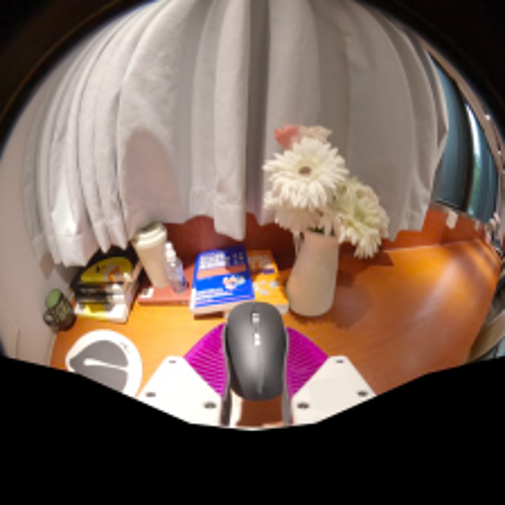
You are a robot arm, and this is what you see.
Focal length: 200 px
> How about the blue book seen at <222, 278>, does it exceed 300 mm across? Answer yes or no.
no
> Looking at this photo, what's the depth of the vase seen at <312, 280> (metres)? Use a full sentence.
From the viewpoint of this photo, the vase seen at <312, 280> is 0.403 m away.
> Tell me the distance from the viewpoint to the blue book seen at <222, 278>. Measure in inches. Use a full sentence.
The blue book seen at <222, 278> is at a depth of 18.7 in.
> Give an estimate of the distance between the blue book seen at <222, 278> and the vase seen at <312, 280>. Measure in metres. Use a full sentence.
Going straight from the blue book seen at <222, 278> to the vase seen at <312, 280> covers 0.214 m.
